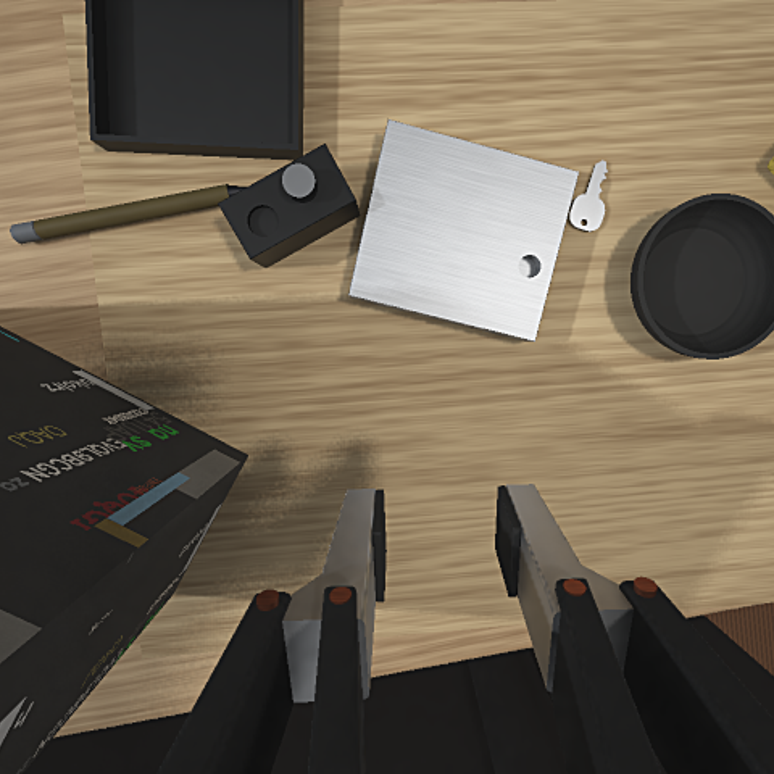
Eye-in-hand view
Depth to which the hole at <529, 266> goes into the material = 0.01 m
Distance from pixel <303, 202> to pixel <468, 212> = 0.09 m
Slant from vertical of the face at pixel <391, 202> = 90°
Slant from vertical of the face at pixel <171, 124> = 90°
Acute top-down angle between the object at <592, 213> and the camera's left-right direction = 73°
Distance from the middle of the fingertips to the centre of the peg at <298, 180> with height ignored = 0.14 m
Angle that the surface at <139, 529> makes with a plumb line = 0°
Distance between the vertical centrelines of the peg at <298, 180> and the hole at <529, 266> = 0.13 m
